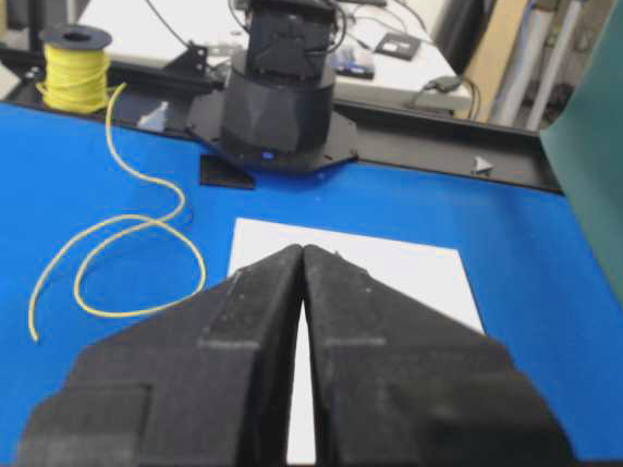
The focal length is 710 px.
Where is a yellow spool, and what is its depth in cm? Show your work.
Pixel: (75, 65)
Opposite edges: (71, 112), (77, 25)
Span in pixels = √((77 - 71)² + (112 - 25)²) = 87 px
Actual span ≈ 10.2 cm
Distance from the camera = focal length × actual span / span in pixels = 710 × 10.2 / 87 = 83.2 cm
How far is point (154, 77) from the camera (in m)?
0.913
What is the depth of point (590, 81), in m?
0.744
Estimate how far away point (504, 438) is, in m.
0.066
